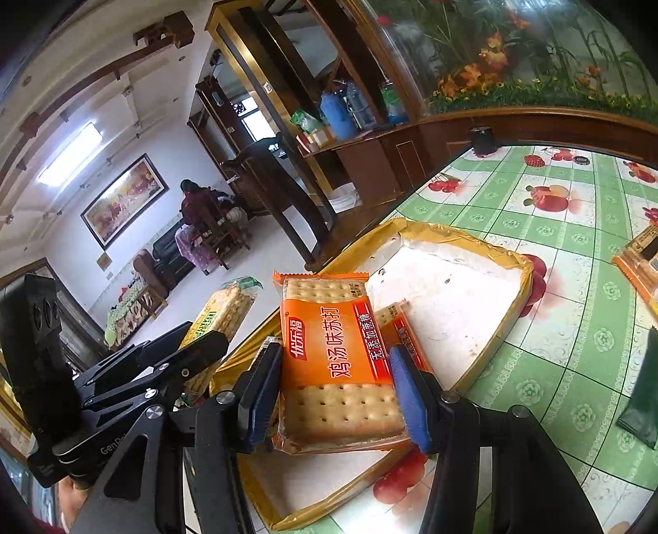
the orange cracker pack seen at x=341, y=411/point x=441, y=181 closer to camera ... The orange cracker pack seen at x=341, y=411.
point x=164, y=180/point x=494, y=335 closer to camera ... Point x=494, y=335.
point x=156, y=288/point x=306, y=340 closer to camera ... Point x=306, y=340.
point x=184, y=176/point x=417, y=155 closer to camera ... Point x=417, y=155.
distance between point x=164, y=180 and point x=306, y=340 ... 205.8 in.
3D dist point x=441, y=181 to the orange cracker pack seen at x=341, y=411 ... 17.1 in.
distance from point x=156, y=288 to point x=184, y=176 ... 85.8 in.
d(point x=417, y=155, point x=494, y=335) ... 54.9 in.
